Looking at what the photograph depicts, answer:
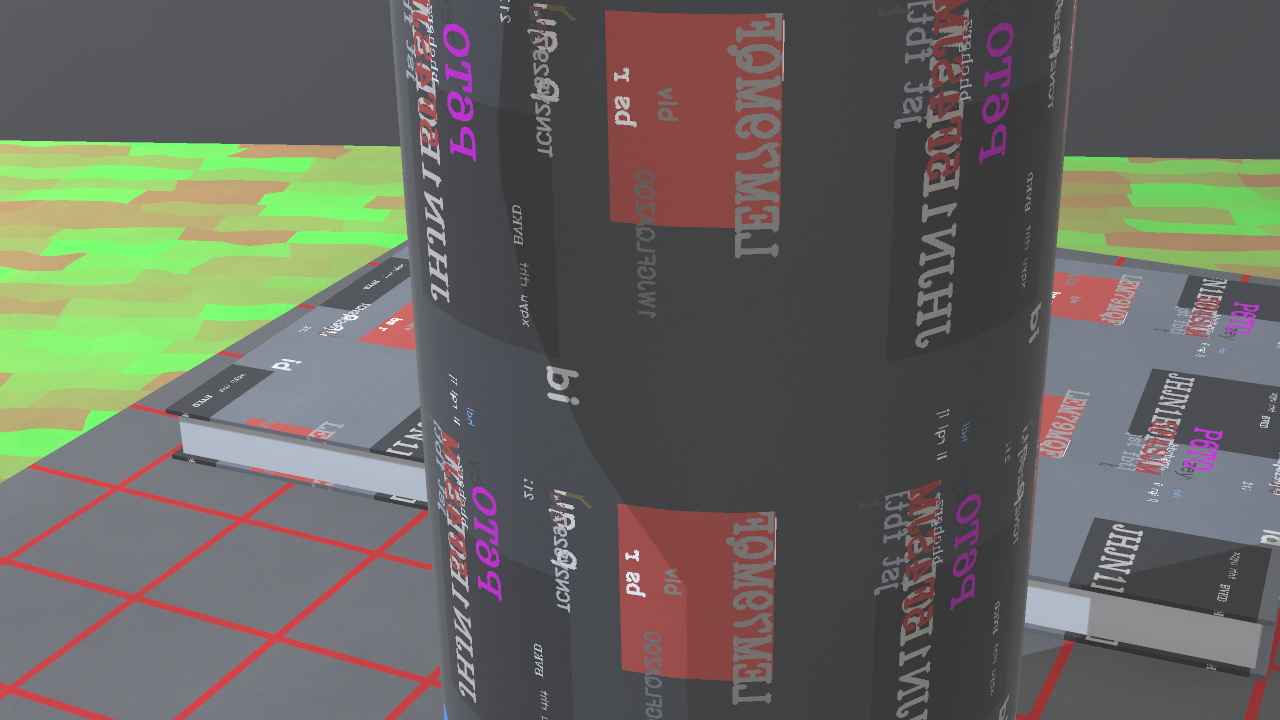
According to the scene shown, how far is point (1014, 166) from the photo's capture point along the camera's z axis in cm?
18.4

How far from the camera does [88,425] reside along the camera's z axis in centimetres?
40.2

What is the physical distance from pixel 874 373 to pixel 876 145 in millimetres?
24

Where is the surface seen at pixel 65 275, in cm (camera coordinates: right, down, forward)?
(-15.5, -2.3, 48.5)

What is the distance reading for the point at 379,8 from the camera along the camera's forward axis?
2.512 ft

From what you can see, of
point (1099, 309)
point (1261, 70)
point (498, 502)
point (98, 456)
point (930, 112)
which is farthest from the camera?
point (1261, 70)

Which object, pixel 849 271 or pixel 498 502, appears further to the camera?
pixel 498 502

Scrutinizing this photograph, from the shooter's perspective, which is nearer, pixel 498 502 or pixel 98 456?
pixel 498 502

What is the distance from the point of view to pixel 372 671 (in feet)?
1.02

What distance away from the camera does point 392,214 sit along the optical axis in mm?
525

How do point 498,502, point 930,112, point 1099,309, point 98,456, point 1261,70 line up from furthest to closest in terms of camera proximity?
point 1261,70
point 1099,309
point 98,456
point 498,502
point 930,112

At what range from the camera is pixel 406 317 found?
0.42 m

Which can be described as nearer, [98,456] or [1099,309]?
[98,456]

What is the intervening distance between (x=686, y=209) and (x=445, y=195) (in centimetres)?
3.0

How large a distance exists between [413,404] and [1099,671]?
152 millimetres

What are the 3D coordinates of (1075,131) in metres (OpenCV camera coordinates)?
(0.183, -0.096, 0.757)

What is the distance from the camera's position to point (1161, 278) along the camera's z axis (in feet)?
1.43

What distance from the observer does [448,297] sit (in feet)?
0.64

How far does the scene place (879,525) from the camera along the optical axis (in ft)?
0.63

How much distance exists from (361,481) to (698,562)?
0.19 m

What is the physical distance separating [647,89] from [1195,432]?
22.6cm

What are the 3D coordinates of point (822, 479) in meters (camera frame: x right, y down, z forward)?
(0.019, 0.012, 0.187)
